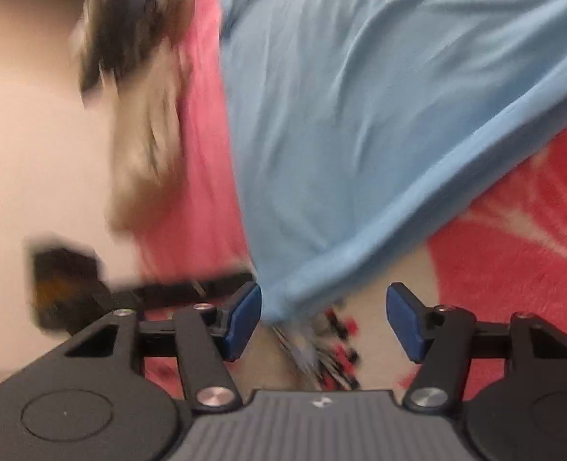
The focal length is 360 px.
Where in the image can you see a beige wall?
[0,101]

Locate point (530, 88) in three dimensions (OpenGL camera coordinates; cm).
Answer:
(11.2, 6.6, -12.9)

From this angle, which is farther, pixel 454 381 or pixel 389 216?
pixel 389 216

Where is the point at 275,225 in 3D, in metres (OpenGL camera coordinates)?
(-0.006, 0.004, -0.280)

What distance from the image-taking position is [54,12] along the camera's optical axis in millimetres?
1271

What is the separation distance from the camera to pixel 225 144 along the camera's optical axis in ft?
1.237

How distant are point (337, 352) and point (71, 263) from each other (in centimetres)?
21.4

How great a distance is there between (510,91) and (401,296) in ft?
0.371

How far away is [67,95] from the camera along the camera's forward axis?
133.6 centimetres

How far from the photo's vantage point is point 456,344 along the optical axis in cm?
7.5

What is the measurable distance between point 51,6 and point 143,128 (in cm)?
154.8

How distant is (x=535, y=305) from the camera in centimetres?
12.1

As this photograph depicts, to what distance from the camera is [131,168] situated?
1.558 feet

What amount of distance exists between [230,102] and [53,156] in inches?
49.92

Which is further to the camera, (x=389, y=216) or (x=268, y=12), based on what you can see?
(x=268, y=12)

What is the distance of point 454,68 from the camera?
0.541 feet

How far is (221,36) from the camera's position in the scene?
1.521ft

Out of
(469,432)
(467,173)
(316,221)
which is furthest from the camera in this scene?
(316,221)
